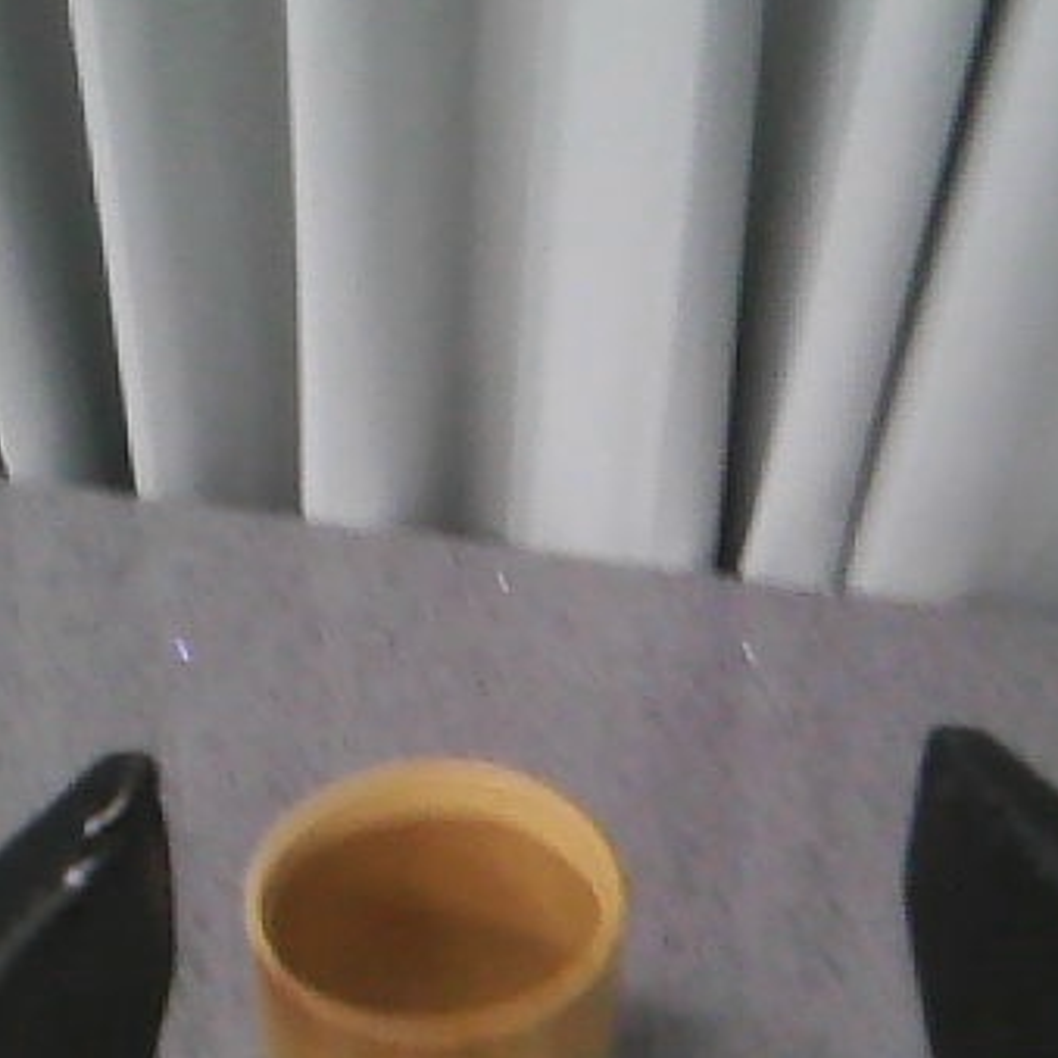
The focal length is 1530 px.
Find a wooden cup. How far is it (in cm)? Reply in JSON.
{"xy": [435, 906], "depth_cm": 36.2}
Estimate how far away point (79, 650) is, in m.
0.608
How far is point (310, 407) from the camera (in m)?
0.668
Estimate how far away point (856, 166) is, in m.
0.554
